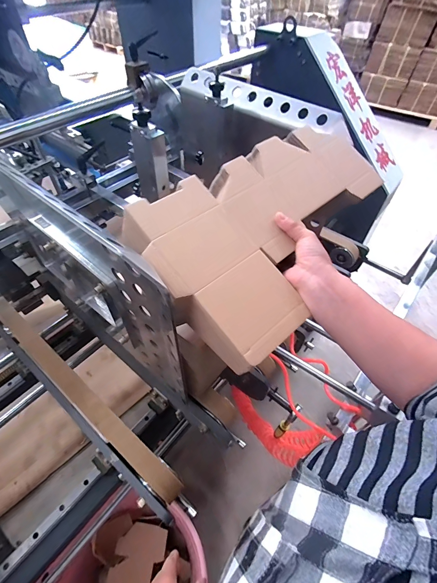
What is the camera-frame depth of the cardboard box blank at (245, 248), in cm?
43.2
